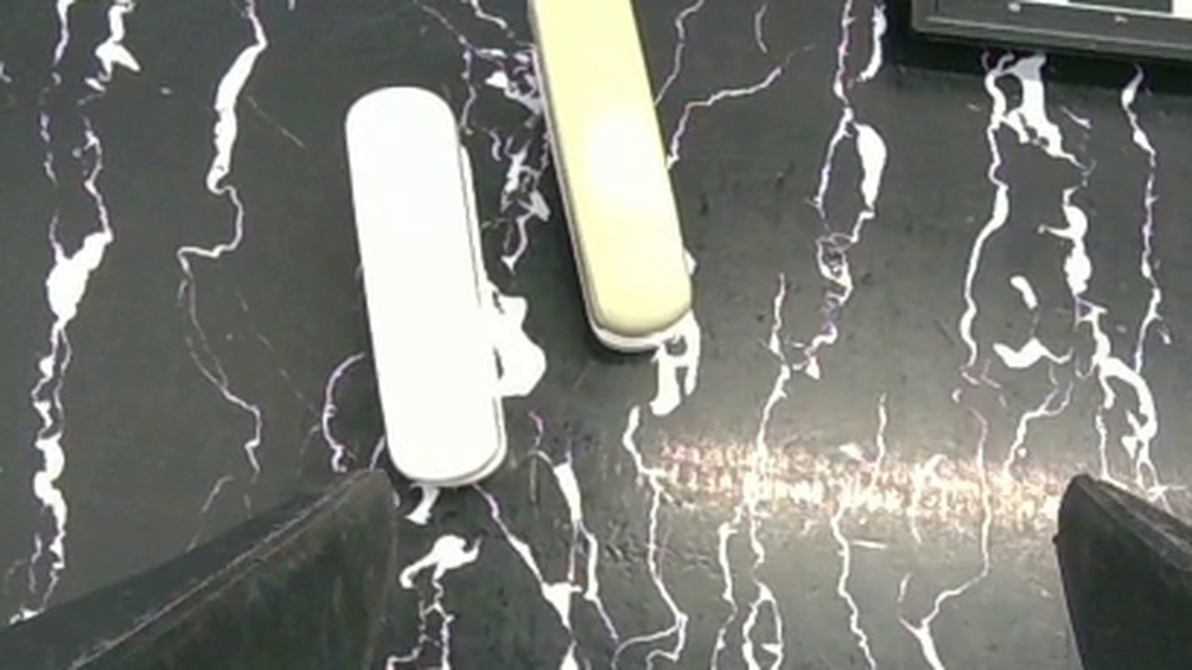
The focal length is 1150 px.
grip width for the long white rounded plastic stapler near column 415, row 193 (cm): 3.2
the long white rounded plastic stapler near column 415, row 193 overall length (cm): 10.5
